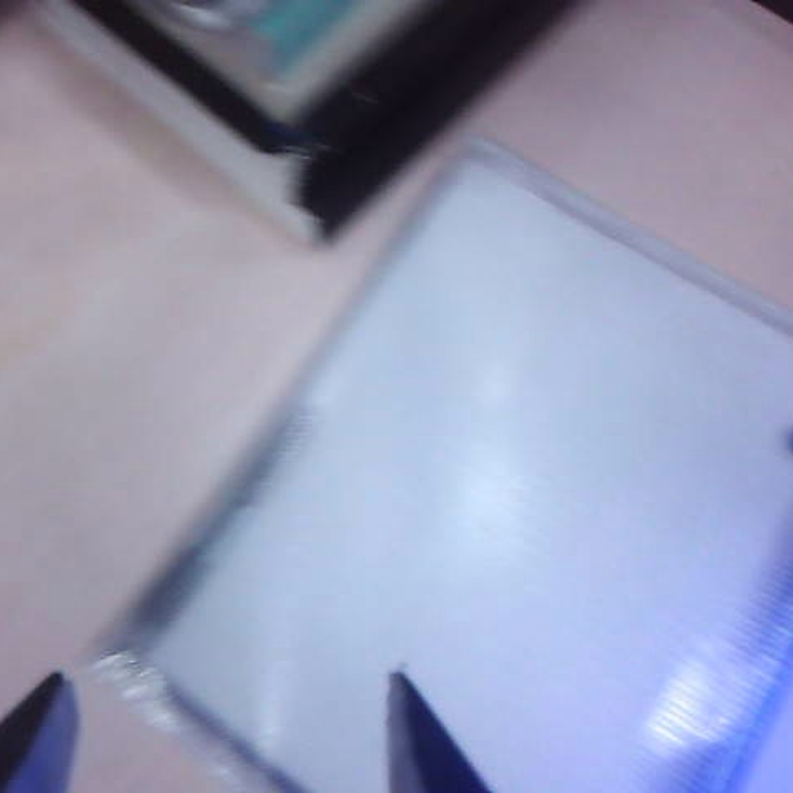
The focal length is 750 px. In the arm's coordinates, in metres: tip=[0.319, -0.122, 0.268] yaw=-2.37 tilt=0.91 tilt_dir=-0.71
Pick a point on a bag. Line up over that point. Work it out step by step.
Bag: at (534, 465)
Spot straight below the gripper: (337, 713)
Offset right in the image ≈ 0.091 m
Offset up in the image ≈ 0.107 m
Image right, in the arm's axes = (cos(yaw), sin(yaw)) = (cos(-2.37), sin(-2.37)) = (-0.717, -0.697)
Image up, in the arm's axes = (-sin(yaw), cos(yaw)) = (0.697, -0.717)
Move = offset right · image right + offset up · image up = 0.091 · (-0.717, -0.697) + 0.107 · (0.697, -0.717) = (0.009, -0.140) m
Goal = tip + move = (0.319, -0.122) + (0.009, -0.140) = (0.328, -0.262) m
Distance to move = √(0.009² + (-0.140)²) = 0.140 m
Already lined up (within 0.02 m)? 0.140 ≥ 0.02, so no
